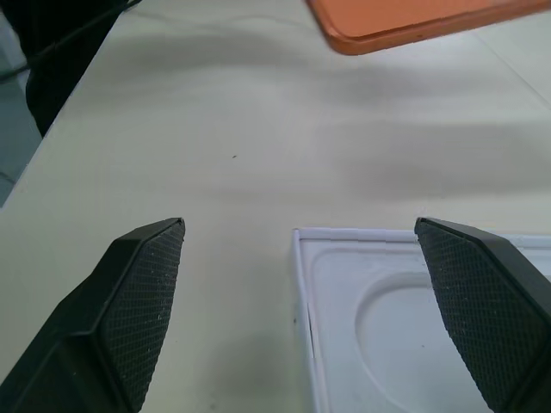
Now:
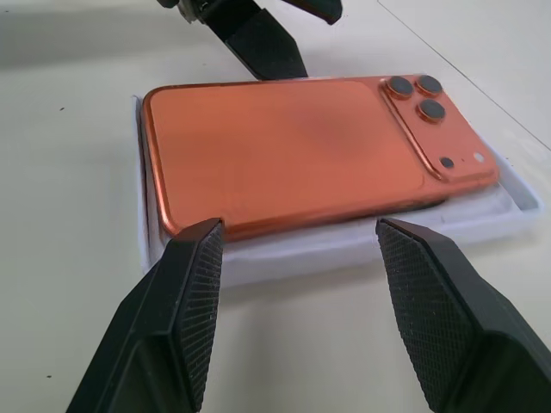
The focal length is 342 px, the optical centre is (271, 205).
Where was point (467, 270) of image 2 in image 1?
on the gripper
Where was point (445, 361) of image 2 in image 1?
on the gripper
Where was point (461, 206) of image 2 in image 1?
out of view
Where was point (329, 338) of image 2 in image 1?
out of view
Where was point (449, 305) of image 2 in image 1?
on the gripper
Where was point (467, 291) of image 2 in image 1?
on the gripper
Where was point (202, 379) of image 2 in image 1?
on the gripper
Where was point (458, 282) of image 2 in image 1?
on the gripper
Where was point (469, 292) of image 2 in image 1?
on the gripper
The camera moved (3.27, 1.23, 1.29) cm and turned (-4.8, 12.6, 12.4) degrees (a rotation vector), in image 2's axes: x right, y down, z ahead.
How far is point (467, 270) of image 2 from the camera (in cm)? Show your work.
Same point in image 1: it moves with the camera, so can't triangulate
Depth by eye ≈ 6.7 cm
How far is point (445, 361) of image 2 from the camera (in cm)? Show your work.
Same point in image 1: it moves with the camera, so can't triangulate
Depth by eye ≈ 6.4 cm
